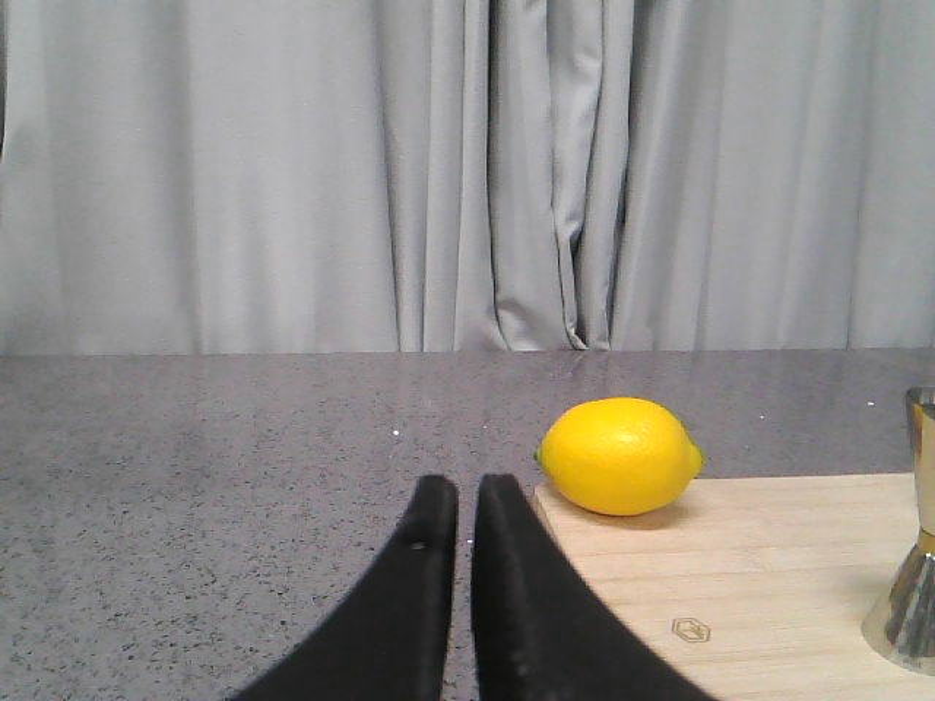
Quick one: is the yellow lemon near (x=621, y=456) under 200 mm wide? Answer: yep
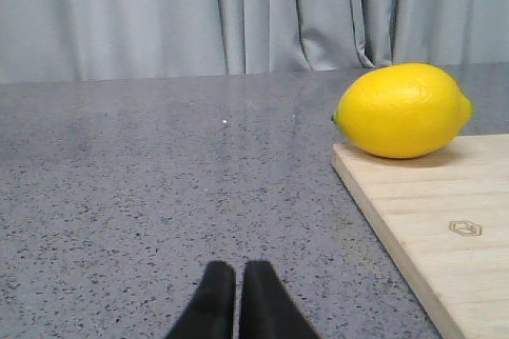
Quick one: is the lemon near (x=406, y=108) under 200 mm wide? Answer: yep
